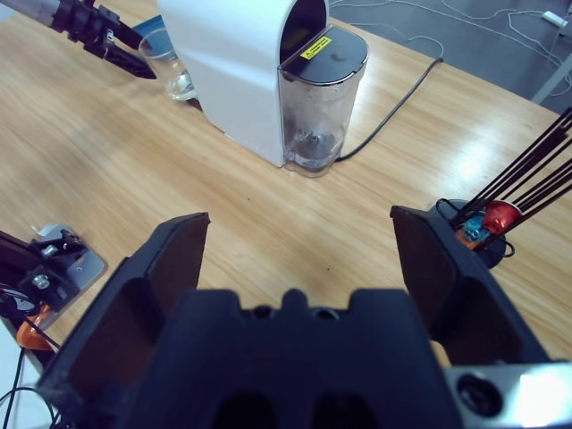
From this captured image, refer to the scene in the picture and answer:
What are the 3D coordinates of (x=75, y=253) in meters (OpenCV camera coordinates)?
(-0.290, 0.034, 0.350)

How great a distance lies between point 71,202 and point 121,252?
0.429 ft

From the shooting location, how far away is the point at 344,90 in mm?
292

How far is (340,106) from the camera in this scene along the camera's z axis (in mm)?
313

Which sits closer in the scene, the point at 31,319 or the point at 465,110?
the point at 31,319

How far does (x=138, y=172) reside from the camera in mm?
430

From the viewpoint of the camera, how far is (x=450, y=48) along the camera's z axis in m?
1.76

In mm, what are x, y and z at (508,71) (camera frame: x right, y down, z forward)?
(1383, -1007, 1661)

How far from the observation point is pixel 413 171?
16.91 inches

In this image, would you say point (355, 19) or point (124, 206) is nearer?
point (124, 206)

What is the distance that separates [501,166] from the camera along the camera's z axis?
43.2 centimetres

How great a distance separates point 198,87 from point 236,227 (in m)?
0.22

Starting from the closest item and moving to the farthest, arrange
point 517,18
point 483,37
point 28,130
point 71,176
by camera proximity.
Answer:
1. point 71,176
2. point 28,130
3. point 483,37
4. point 517,18

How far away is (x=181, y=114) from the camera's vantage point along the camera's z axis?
48.5 centimetres

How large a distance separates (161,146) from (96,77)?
10.14 inches

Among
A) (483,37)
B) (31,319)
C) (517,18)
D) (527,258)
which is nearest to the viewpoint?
(31,319)

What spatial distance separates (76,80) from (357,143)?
0.58 meters

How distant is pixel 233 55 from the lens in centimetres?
30.4

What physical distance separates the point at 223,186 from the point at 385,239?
257 mm

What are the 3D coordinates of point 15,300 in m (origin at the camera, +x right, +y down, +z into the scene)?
(-0.324, 0.085, 0.298)

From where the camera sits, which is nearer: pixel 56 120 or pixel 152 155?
pixel 152 155

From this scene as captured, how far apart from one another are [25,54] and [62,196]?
1.542 ft

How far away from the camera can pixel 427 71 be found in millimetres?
526
